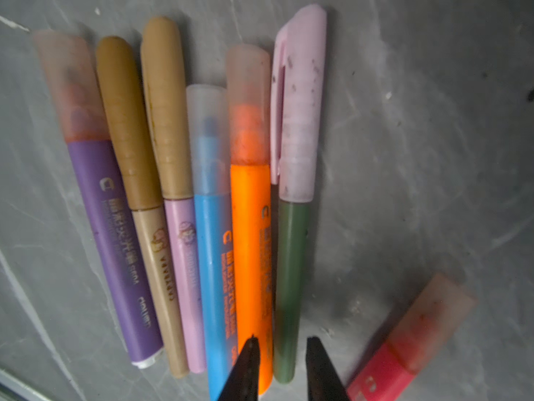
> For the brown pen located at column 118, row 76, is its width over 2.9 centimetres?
no
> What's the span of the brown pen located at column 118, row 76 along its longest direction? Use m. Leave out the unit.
0.137
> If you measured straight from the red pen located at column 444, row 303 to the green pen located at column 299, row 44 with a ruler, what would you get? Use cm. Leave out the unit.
10.0
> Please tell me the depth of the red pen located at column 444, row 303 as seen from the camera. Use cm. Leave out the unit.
9.1
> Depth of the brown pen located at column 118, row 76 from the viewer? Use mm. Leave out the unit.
88
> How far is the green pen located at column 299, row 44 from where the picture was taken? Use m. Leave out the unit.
0.080
